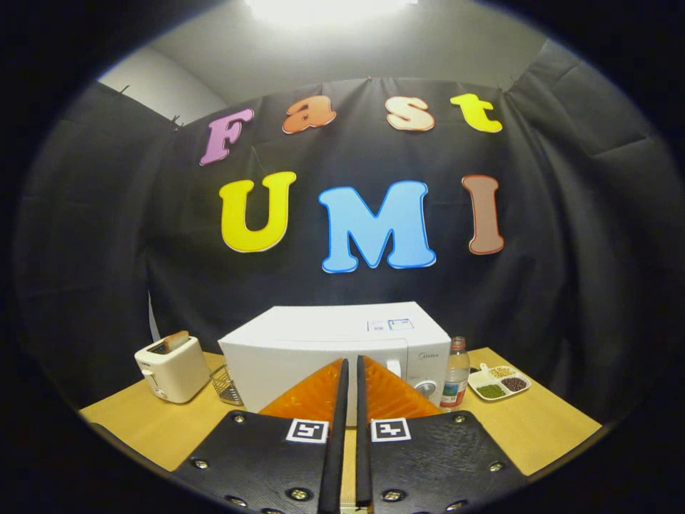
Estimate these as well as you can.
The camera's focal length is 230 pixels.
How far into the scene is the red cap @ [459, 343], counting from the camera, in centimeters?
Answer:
The red cap @ [459, 343] appears at a camera distance of 35.6 centimeters.
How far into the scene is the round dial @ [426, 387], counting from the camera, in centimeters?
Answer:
The round dial @ [426, 387] appears at a camera distance of 31.9 centimeters.
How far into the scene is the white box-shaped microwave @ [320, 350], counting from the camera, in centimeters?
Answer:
The white box-shaped microwave @ [320, 350] appears at a camera distance of 33.1 centimeters.
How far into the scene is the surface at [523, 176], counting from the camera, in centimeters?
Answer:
The surface at [523, 176] appears at a camera distance of 61.5 centimeters.
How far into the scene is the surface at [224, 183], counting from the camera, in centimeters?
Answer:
The surface at [224, 183] appears at a camera distance of 77.7 centimeters.
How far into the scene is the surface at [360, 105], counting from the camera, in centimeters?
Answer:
The surface at [360, 105] appears at a camera distance of 72.3 centimeters.
